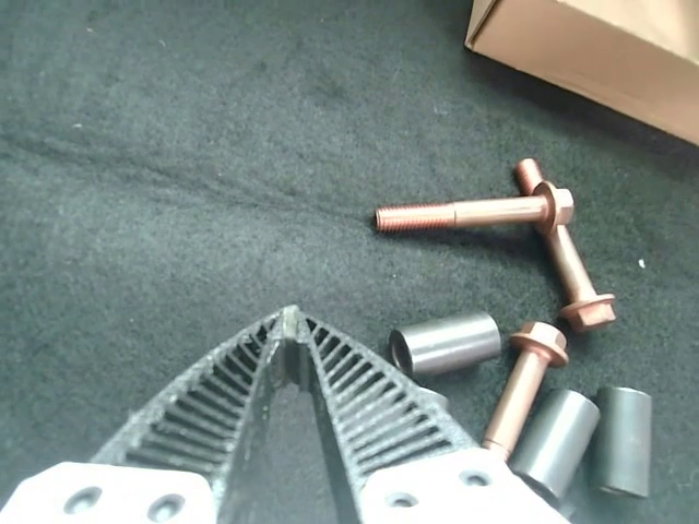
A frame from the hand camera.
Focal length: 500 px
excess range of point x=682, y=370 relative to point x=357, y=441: 11 centimeters.
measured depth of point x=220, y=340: 16 centimeters.
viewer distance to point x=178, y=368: 15 centimeters.
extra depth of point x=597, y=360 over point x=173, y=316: 3 centimeters.
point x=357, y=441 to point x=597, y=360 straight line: 14 centimeters.
